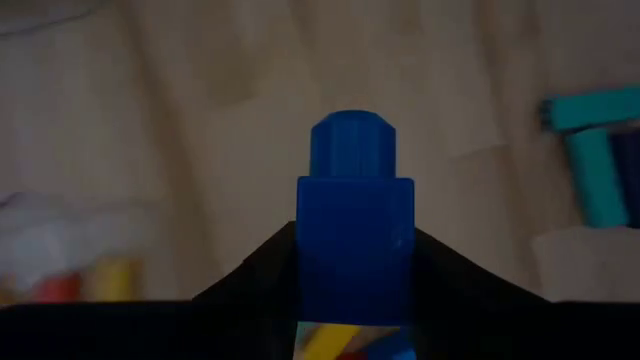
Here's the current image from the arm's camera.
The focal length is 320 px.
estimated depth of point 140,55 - 25.9 centimetres
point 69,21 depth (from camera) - 25.9 centimetres
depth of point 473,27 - 25.1 centimetres
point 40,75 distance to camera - 26.1 centimetres
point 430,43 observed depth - 25.2 centimetres
